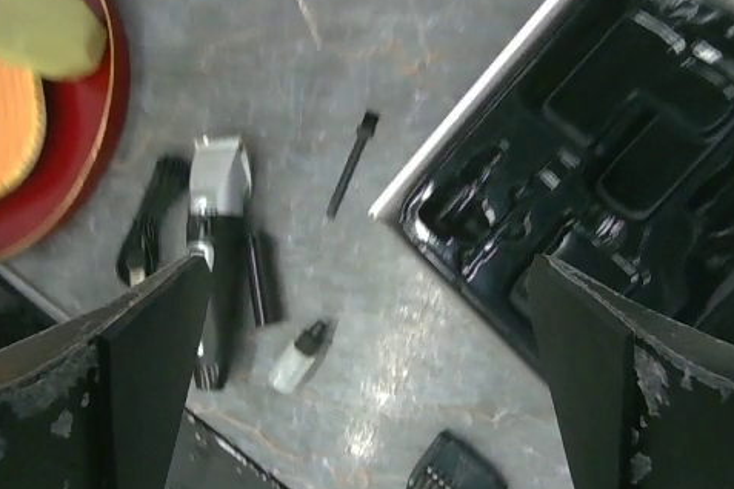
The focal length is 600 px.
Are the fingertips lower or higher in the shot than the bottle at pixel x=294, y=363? higher
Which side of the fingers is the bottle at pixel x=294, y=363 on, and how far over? 52 mm to the left
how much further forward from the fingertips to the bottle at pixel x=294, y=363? 91 mm
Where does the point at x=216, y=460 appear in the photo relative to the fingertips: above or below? below
